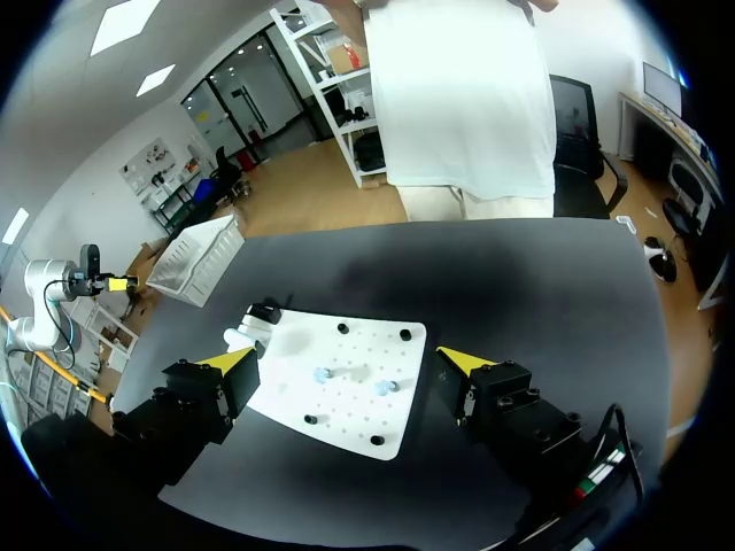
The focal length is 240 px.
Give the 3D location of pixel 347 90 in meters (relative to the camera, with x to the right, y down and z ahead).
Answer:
(-0.060, -1.562, 1.719)

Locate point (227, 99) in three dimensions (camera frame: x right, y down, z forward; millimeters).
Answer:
(-2426, -3245, 3365)

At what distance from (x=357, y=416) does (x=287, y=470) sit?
116mm

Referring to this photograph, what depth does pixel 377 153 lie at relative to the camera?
5.945 feet

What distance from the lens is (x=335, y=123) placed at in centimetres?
166.1

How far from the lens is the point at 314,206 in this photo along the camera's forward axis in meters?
2.184

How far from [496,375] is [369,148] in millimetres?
2028

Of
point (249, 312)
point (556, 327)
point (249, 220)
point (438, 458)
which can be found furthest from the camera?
point (249, 220)

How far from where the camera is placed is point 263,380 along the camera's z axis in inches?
11.51

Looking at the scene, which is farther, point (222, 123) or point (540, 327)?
point (222, 123)

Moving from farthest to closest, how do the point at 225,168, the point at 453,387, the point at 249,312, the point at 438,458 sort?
the point at 225,168
the point at 249,312
the point at 438,458
the point at 453,387

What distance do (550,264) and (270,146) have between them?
4.885 m

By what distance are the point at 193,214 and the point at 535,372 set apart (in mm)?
3219

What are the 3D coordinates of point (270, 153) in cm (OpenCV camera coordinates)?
(-165.0, -226.1, 421.8)

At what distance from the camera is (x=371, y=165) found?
188.5cm

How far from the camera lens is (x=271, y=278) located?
445 mm

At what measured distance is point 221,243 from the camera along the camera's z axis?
52.4 cm

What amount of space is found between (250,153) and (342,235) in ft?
15.839

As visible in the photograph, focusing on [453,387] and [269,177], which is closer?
[453,387]

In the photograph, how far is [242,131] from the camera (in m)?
3.904

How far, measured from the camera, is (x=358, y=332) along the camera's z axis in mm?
295

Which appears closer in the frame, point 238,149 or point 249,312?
point 249,312

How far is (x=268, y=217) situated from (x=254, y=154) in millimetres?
2715
